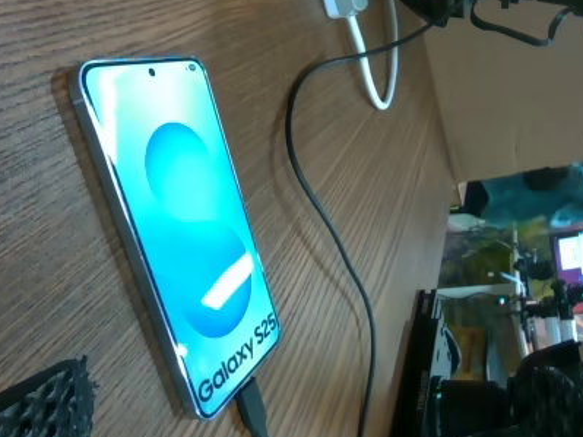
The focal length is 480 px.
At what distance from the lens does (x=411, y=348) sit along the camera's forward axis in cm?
46.5

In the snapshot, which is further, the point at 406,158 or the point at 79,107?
the point at 406,158

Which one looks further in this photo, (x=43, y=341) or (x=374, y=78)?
(x=374, y=78)

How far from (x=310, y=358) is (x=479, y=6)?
25.81 inches

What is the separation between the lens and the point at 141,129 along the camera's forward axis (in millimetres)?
182

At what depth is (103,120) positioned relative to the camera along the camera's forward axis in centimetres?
16.8

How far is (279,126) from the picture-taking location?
0.29 m

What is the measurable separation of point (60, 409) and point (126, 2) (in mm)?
165

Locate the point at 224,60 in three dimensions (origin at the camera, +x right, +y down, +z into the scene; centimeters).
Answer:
(-3.5, -8.2, 24.9)

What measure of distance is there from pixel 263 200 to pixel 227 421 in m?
0.12

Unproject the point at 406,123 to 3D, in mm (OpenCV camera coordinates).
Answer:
(146, -119, 589)

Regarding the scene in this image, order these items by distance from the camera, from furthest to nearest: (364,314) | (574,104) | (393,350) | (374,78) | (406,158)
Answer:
(574,104) > (406,158) > (374,78) > (393,350) > (364,314)

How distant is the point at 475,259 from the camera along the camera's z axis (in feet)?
6.85

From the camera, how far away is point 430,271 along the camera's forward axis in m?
0.59

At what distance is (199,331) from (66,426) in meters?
0.11

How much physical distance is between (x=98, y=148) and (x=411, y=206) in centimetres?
43.8

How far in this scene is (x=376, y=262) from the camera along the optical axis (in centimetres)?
41.7

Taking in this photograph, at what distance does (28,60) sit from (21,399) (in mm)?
118

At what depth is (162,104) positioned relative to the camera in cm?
19.3

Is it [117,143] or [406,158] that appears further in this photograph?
[406,158]

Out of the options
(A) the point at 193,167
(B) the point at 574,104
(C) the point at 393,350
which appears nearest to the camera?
(A) the point at 193,167

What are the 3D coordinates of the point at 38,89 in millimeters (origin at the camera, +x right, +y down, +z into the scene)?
(-81, -41, 156)

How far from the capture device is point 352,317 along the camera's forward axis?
358 mm
